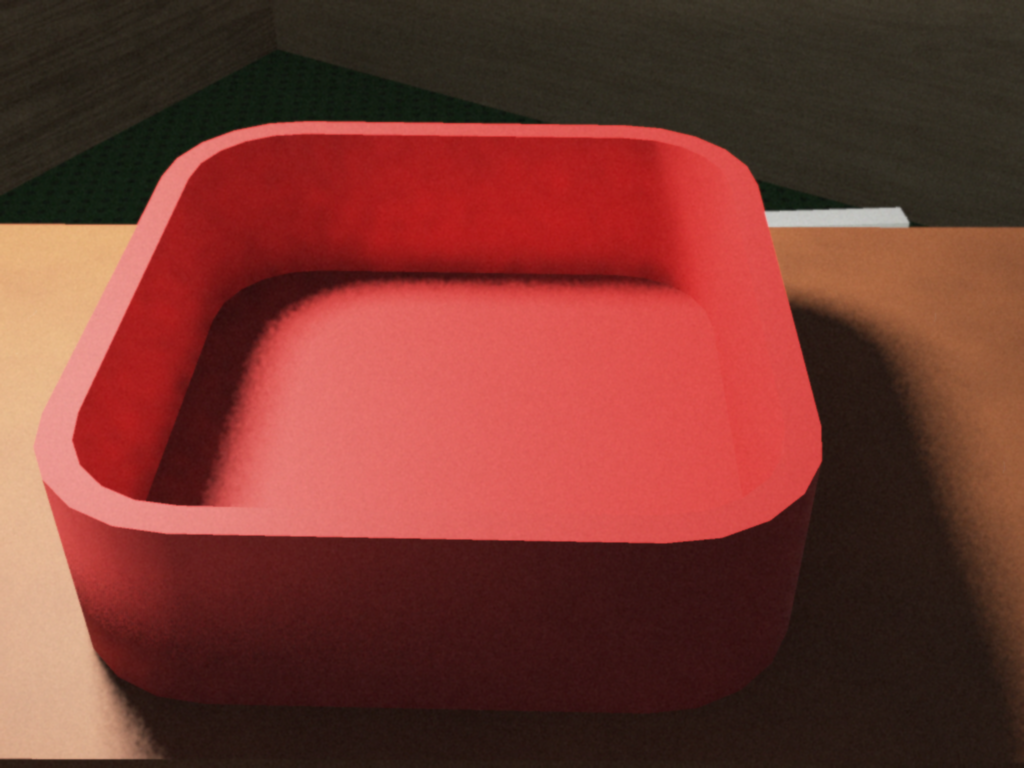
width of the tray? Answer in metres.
My estimate is 0.154 m.

